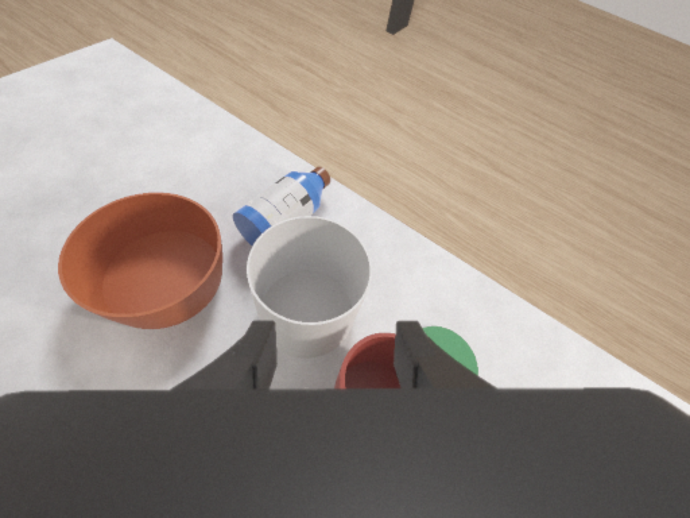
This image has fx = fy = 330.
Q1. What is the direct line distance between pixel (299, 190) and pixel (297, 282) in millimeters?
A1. roughly 114 mm

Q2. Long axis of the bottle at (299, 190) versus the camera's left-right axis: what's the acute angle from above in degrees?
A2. roughly 52 deg

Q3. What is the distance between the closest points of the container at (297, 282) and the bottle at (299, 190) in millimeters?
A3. roughly 27 mm

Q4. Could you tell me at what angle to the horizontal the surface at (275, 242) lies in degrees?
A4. roughly 90 deg

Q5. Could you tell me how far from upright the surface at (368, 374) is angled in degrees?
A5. roughly 90 deg

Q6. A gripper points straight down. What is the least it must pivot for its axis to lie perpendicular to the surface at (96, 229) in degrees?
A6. roughly 82 deg

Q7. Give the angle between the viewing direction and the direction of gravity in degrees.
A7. roughly 32 deg

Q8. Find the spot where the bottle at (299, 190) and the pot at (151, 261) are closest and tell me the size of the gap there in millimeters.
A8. roughly 26 mm

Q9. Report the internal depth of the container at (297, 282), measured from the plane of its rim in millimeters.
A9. roughly 108 mm

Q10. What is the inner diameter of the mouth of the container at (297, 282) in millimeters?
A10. roughly 109 mm

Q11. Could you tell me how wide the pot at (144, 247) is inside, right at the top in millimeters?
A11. roughly 145 mm

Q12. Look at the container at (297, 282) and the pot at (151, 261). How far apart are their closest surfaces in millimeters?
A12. roughly 43 mm

